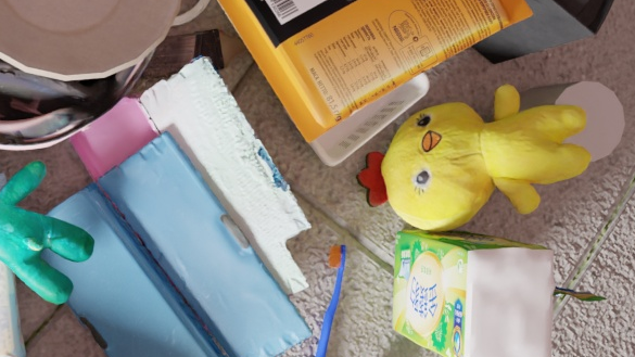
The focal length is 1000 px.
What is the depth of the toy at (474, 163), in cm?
91.8
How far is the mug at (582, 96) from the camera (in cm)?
96.1
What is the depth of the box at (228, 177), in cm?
89.5
